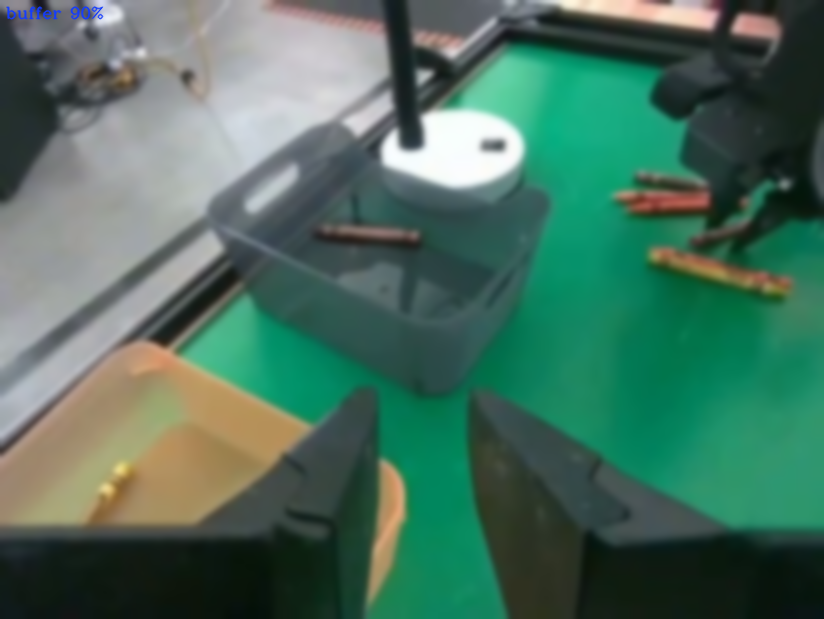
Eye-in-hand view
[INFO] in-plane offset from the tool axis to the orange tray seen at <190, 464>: Left: 12.1 cm; down: 14.4 cm.
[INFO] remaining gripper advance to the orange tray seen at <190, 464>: 18.7 cm.
